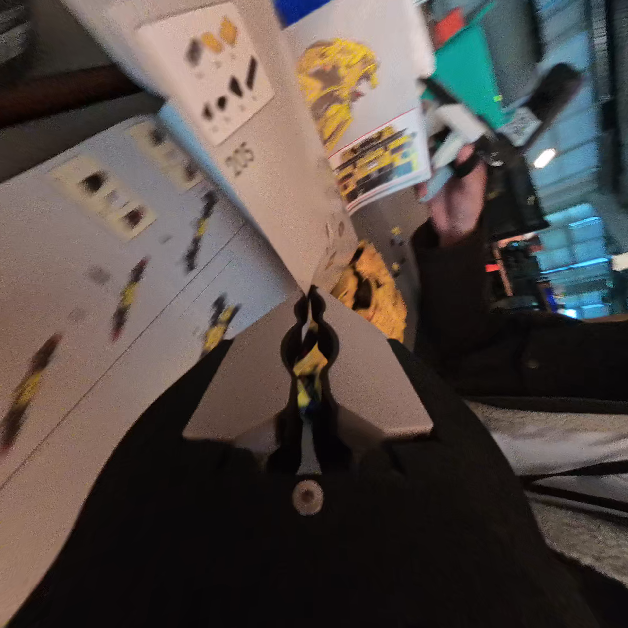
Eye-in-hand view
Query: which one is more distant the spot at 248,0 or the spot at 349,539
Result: the spot at 248,0
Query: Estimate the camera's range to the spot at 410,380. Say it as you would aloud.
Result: seventy-nine millimetres
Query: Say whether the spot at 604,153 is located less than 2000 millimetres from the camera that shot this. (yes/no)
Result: no
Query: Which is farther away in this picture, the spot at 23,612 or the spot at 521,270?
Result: the spot at 521,270
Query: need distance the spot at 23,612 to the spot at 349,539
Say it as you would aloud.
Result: fifty-one millimetres
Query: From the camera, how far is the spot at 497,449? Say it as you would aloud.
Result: sixty-two millimetres
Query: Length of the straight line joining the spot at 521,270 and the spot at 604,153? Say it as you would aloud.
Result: three thousand eight hundred forty millimetres
